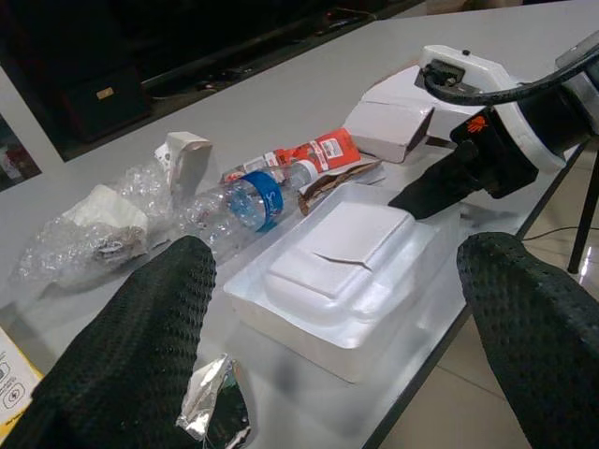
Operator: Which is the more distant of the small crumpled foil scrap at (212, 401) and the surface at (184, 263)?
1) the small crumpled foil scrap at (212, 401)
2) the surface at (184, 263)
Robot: 1) the small crumpled foil scrap at (212, 401)
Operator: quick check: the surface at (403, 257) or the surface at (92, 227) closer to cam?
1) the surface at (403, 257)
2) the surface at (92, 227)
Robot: 1) the surface at (403, 257)
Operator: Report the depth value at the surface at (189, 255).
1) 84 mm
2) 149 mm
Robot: 1) 84 mm
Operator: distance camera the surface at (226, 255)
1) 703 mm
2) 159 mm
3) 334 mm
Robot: 3) 334 mm
